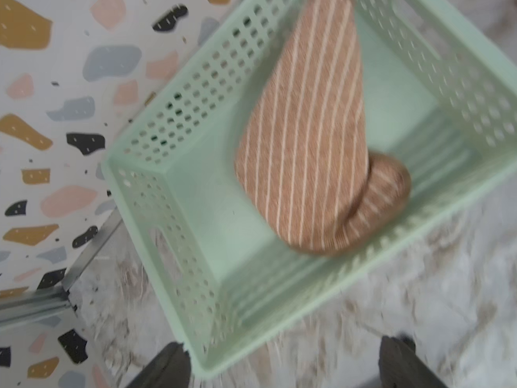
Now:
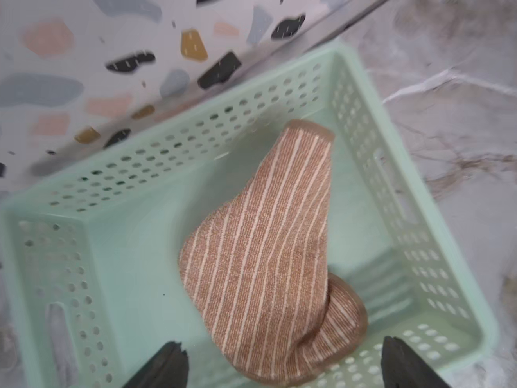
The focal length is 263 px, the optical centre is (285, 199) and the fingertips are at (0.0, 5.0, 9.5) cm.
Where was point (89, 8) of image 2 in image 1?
out of view
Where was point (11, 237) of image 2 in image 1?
[117, 183]
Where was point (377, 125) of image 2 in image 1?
out of view
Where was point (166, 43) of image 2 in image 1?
out of view
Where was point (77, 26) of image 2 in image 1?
out of view
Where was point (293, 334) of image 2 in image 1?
[339, 209]
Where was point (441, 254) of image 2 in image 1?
[481, 65]
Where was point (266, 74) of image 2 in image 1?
out of view
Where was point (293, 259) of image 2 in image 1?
[332, 143]
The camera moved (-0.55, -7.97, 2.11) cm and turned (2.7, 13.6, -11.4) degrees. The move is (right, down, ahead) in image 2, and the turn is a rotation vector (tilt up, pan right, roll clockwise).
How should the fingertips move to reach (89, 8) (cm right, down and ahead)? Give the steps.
In image 1: out of view, so can't triangulate
Depth ≈ 18.8 cm
Right of the camera ≈ -14.1 cm
Down from the camera ≈ -12.8 cm
Offset = (right, down, depth) − fingertips = (-14.1, -12.8, 18.8) − (0.0, 5.0, 9.5) = (-14.1, -17.8, 9.3) cm
Between the fingers? no
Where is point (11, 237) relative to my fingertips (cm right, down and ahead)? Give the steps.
In image 1: (117, 183)
Lens distortion: small
Without the rotation = (117, 183) rotated by (-2.7, -13.6, 11.4) degrees = (20, 147)
Parallax in y = 147 − 237 = -90 px
Pixels from centre = 147 − 199 = -52 px
Depth = (focal length × move down − pixels from centre × move ahead) ÷ parallax = (263 × (-7.97) − (-52) × 2.11) ÷ (-90) = (-2096.11 − (-109.72)) ÷ (-90) = -1986.39 ÷ (-90) = 22.1 cm
Right of the camera ≈ -23.2 cm
Down from the camera ≈ 3.0 cm
Offset = (right, down, depth) − fingertips = (-23.2, 3.0, 22.1) − (0.0, 5.0, 9.5) = (-23.2, -2.0, 12.6) cm
Between the fingers? no
